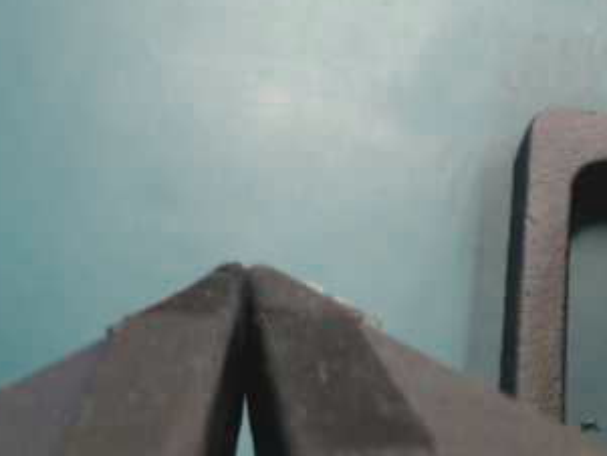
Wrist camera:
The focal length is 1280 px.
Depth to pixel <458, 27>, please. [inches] 11.3
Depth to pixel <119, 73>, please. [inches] 10.5
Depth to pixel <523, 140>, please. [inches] 10.4
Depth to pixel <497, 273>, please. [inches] 9.8
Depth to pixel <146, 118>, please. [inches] 10.3
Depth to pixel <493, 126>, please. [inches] 10.7
